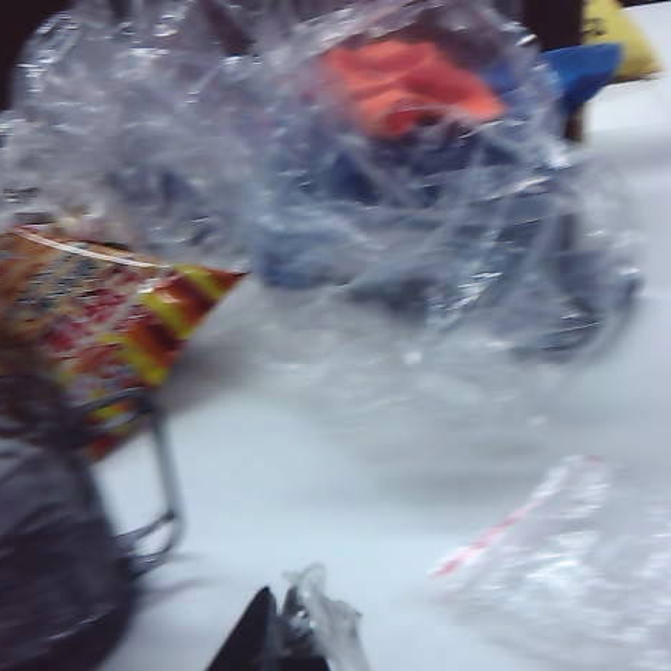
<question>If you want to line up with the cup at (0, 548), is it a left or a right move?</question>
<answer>left</answer>
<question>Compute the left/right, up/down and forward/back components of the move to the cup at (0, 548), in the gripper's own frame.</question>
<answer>Left 9.7 cm, down 7.7 cm and forward 7.2 cm.</answer>
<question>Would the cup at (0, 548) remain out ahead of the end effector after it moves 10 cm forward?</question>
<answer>No.</answer>
